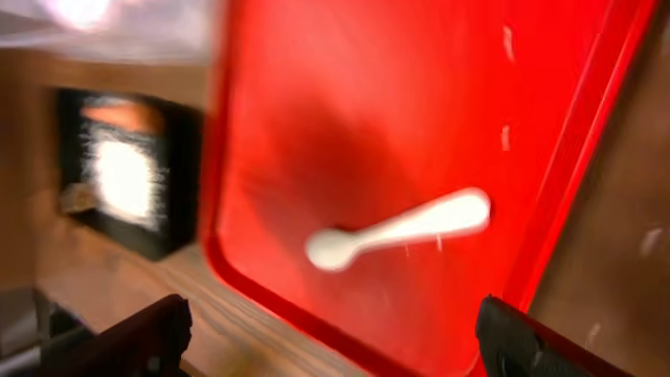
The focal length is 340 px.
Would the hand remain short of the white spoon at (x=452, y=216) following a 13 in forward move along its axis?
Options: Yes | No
No
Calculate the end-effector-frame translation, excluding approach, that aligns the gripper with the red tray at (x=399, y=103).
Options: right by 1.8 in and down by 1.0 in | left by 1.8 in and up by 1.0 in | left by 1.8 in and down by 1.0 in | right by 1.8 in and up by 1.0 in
right by 1.8 in and up by 1.0 in
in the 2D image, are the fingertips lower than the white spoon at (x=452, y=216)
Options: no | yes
yes
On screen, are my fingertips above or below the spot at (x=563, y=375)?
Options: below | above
above
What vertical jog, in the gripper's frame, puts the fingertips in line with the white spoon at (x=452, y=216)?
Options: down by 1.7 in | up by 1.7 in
down by 1.7 in
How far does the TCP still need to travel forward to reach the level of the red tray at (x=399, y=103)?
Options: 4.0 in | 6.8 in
6.8 in
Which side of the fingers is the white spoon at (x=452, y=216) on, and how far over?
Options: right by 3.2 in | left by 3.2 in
right by 3.2 in
